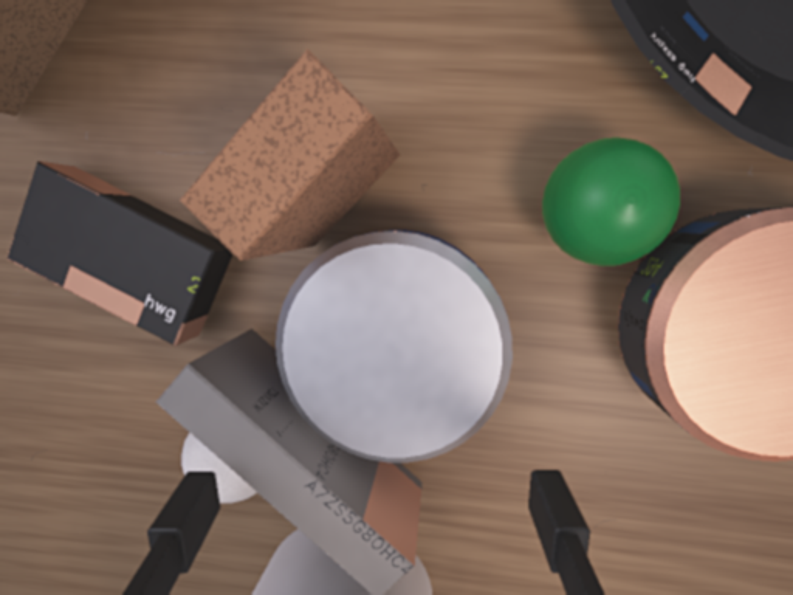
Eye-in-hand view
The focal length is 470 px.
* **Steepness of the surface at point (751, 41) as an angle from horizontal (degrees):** 0
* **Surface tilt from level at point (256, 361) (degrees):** 90
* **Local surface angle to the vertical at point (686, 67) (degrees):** 50
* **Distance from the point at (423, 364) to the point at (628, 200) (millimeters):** 82
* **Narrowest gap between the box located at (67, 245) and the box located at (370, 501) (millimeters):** 15
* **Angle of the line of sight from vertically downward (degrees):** 11
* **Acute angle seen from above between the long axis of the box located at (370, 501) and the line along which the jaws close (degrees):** 43
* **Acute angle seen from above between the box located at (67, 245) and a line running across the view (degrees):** 26
